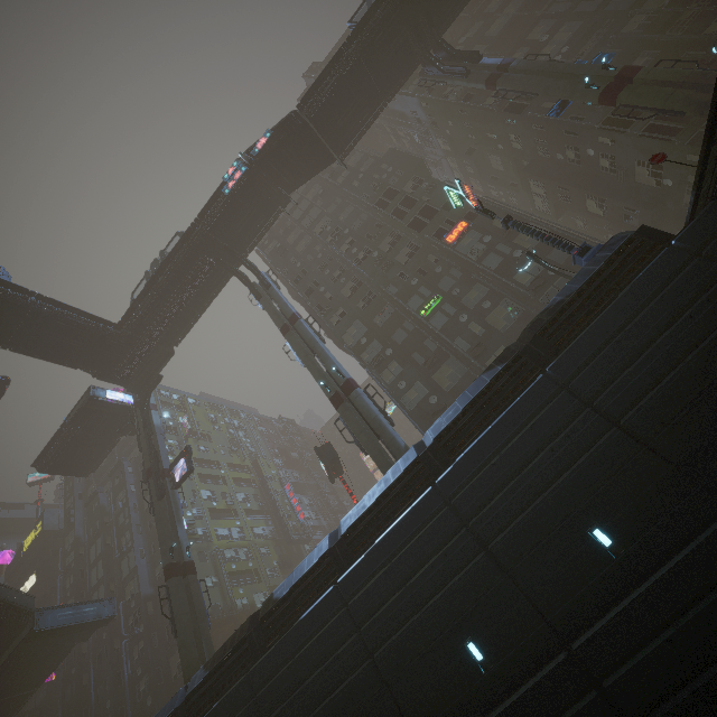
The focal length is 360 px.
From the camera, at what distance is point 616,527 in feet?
35.4

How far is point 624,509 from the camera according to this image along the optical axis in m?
10.8

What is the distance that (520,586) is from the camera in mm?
11602

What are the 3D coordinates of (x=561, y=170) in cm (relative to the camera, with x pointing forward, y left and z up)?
(3162, -1794, 1655)

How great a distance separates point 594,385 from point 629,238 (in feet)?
20.1

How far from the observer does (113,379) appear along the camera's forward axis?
35.5m

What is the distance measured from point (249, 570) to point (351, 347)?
33.0 meters

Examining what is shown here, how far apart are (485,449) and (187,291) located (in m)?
30.5

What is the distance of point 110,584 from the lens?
41281 mm

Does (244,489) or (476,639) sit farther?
(244,489)

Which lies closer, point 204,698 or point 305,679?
point 305,679

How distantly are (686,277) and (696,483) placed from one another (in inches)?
258

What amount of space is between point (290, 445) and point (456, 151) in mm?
62120

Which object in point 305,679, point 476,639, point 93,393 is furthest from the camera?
point 93,393

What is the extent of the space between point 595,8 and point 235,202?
36.6m

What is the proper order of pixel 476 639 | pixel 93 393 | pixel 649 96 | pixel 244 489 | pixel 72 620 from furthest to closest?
pixel 244 489, pixel 93 393, pixel 72 620, pixel 649 96, pixel 476 639

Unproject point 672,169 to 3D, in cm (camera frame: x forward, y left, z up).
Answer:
(2427, -2127, 1278)

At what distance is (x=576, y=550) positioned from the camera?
438 inches

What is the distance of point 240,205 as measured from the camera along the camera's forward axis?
32.2 m

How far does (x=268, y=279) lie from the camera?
33844mm

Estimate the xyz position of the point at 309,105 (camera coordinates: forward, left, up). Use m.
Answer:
(28.16, 3.83, 19.84)

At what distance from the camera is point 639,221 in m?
28.2

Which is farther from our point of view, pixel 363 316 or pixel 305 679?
pixel 363 316
